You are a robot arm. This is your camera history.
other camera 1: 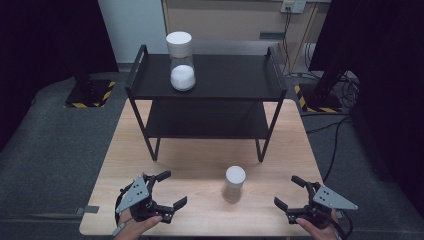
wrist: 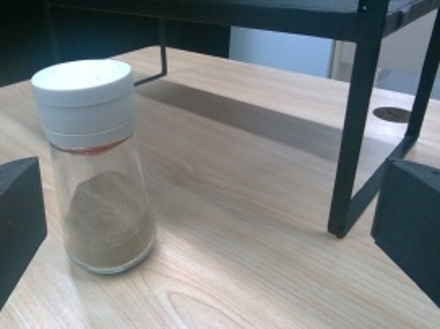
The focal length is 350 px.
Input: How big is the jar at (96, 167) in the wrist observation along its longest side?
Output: 14.0 cm
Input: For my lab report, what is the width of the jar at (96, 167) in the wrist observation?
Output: 5.1 cm
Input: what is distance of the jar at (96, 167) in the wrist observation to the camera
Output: 20.5 cm
